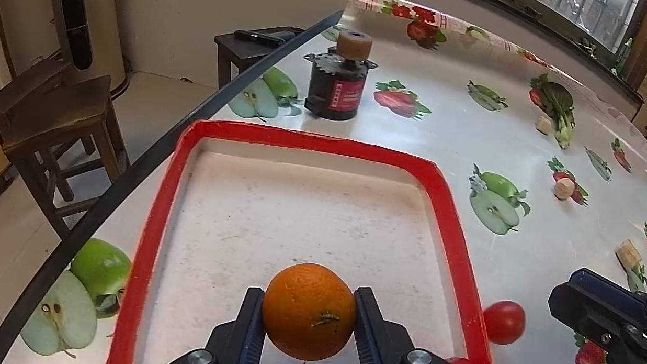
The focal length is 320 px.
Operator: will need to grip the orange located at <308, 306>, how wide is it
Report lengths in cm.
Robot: 3.2
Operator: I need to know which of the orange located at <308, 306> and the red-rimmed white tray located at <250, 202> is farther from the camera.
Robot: red-rimmed white tray
